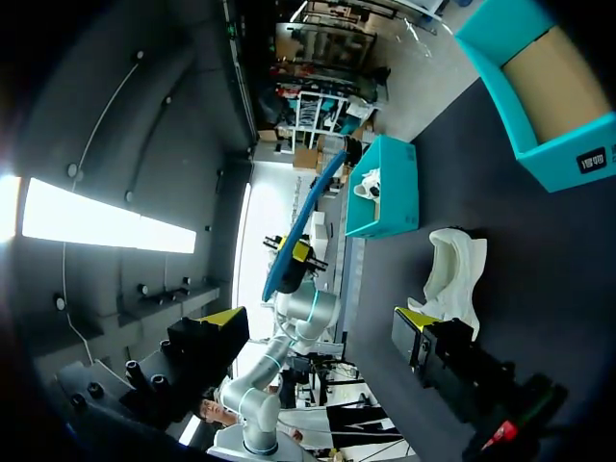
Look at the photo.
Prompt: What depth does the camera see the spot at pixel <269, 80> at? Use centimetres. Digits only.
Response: 241.7

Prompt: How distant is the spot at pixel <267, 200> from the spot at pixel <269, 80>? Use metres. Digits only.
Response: 3.009

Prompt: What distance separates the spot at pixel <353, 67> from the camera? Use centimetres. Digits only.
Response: 280.2

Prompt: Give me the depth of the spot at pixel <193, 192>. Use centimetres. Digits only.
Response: 354.5

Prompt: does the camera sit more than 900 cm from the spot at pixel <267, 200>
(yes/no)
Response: no

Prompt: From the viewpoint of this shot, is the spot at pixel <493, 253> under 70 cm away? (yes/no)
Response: yes

